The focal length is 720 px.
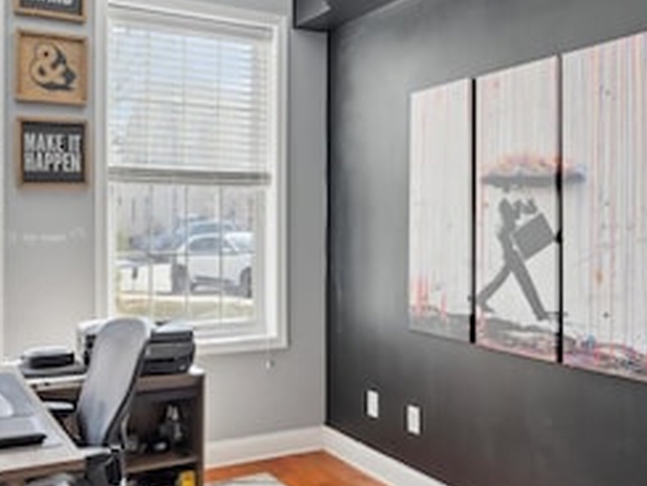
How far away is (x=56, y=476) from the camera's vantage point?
71.6 inches

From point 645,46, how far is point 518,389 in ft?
4.41

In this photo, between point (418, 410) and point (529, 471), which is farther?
point (418, 410)

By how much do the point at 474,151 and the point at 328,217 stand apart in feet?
4.18

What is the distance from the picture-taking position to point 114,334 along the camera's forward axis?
242 centimetres

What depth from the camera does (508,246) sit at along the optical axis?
2909mm

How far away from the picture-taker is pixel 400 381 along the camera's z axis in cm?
359

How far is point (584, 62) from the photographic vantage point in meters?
2.57

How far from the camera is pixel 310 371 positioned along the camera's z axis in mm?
4159

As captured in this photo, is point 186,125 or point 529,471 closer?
point 529,471

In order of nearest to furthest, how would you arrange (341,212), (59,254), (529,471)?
(529,471), (59,254), (341,212)

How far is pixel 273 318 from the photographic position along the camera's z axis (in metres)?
4.03

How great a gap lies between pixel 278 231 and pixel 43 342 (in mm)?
1359

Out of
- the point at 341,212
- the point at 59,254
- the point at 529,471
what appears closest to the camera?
the point at 529,471

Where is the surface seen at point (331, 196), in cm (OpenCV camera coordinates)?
(3, -27, 413)

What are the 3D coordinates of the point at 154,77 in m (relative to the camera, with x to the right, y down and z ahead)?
(-0.88, -0.85, 3.65)

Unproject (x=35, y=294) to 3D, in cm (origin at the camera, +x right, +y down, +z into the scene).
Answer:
(-136, 24, 332)

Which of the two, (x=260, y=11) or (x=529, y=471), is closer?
(x=529, y=471)

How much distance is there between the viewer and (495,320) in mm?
2981

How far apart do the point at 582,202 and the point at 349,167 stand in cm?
159

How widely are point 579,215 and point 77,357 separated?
211 cm

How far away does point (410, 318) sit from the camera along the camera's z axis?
3481 millimetres

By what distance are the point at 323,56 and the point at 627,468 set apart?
265 cm
